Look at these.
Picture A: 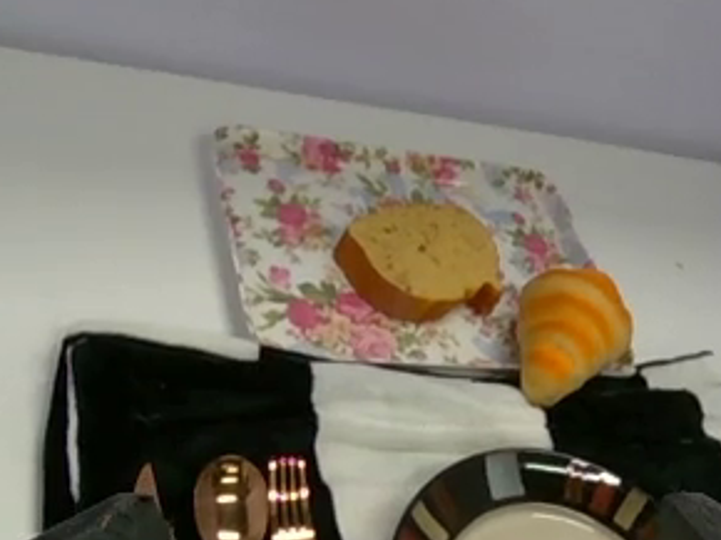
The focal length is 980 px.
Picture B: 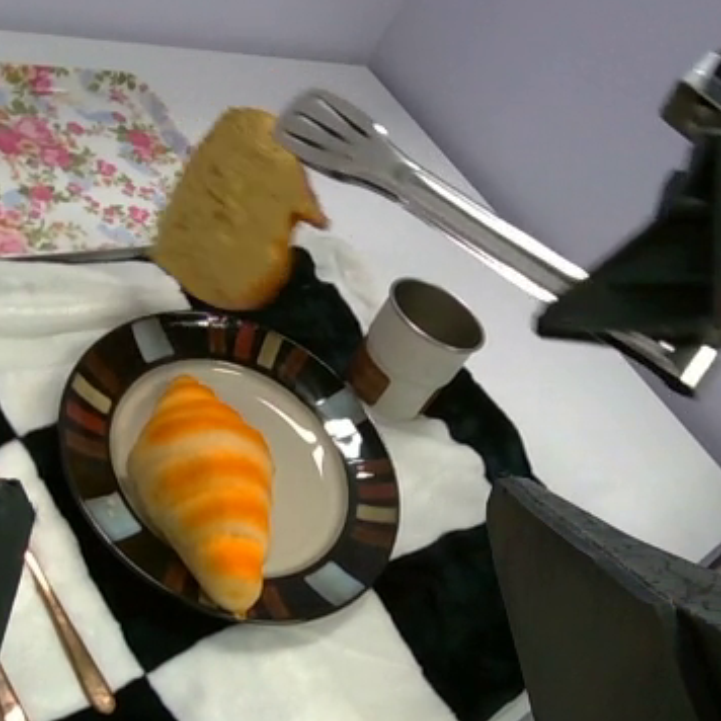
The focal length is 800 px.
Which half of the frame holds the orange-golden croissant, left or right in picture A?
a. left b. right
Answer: b.
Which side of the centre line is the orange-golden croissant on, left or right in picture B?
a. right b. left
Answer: b.
